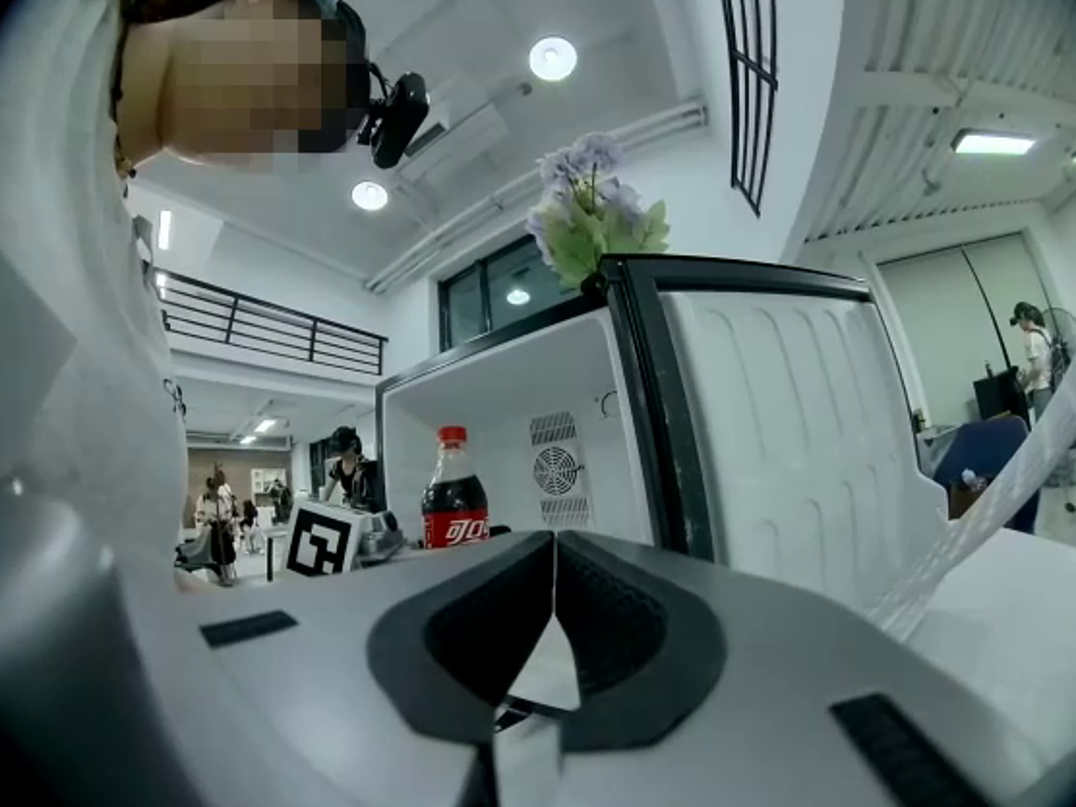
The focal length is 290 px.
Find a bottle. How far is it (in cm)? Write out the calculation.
Location: (451, 494)
Endpoints: (427, 488), (481, 485)
Size in the image = sqrt((481 - 427)**2 + (488 - 485)**2) = 54 px
True size ~ 5.0 cm
Depth = focal length * true size / size in the image = 290 * 5.0 / 54 = 26.9 cm
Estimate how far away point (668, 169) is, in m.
3.157
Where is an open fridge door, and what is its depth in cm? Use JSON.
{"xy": [769, 422], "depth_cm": 21.4}
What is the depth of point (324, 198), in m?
3.381
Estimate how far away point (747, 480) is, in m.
0.197
